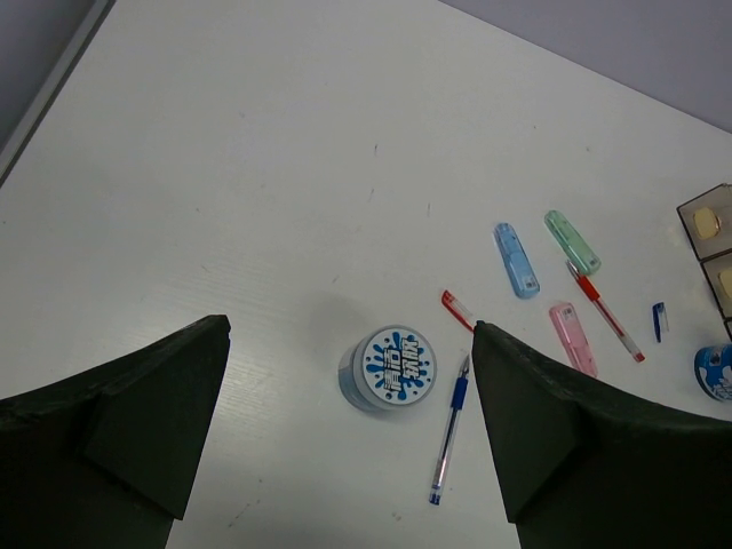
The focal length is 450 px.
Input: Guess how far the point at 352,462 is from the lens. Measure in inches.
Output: The point at 352,462 sits about 15 in away.
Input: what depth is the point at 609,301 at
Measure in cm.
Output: That's 51 cm.
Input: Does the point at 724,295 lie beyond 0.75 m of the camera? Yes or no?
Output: No
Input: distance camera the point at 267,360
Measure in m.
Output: I'd say 0.38 m.
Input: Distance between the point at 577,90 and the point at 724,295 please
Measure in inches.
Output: It's about 13 in.
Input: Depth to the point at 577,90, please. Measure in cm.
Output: Around 61 cm.
